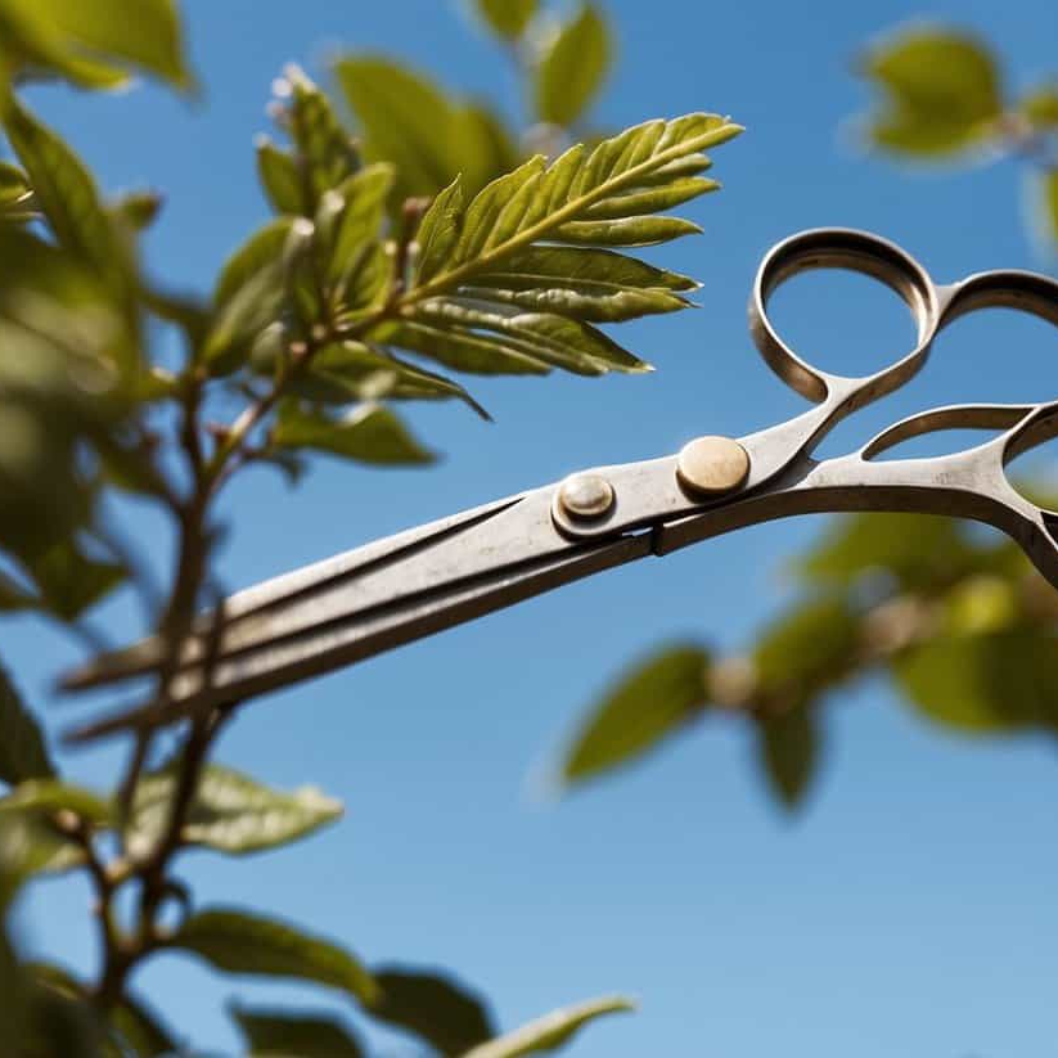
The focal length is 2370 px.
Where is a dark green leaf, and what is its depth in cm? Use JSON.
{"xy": [226, 813], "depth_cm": 32.4}
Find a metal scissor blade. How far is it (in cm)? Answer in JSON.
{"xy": [360, 607], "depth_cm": 32.0}
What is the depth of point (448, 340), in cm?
33.6
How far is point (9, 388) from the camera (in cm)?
21.6
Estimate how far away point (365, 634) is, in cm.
31.8
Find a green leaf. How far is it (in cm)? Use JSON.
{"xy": [554, 280], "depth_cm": 32.3}
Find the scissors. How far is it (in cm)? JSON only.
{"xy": [739, 496], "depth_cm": 33.9}
